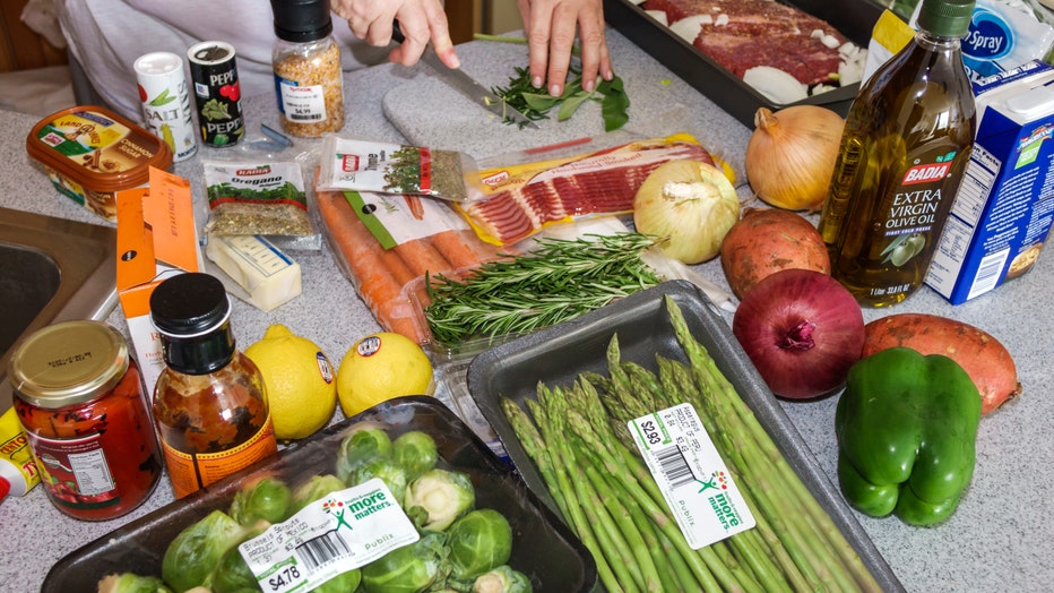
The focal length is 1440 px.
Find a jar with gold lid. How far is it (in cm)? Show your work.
Position in the image: (85, 418)
Edges: (55, 325), (117, 515)
Apparent size = √((117 - 55)² + (515 - 325)²) = 200 px
Actual size ≈ 12.4 cm
Distance from the camera = focal length · actual size / apparent size = 1440 · 12.4 / 200 = 89.3 cm
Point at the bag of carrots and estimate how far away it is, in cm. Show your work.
Position in the image: (397, 250)
Edges: (316, 198), (456, 273)
Apparent size = √((456 - 316)² + (273 - 198)²) = 159 px
Actual size ≈ 12.7 cm
Distance from the camera = focal length · actual size / apparent size = 1440 · 12.7 / 159 = 115.0 cm
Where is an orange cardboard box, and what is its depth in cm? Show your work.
Position in the image: (153, 256)
Edges: (148, 392), (162, 170)
Apparent size = √((162 - 148)² + (392 - 170)²) = 222 px
Actual size ≈ 15.0 cm
Distance from the camera = focal length · actual size / apparent size = 1440 · 15.0 / 222 = 97.3 cm
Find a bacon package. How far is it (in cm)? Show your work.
Position in the image: (569, 188)
Edges: (467, 217), (702, 147)
Apparent size = √((702 - 467)² + (217 - 147)²) = 245 px
Actual size ≈ 20.6 cm
Distance from the camera = focal length · actual size / apparent size = 1440 · 20.6 / 245 = 121.1 cm
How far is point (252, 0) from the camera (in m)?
1.419
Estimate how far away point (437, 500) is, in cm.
86.3
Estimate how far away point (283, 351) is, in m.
0.978
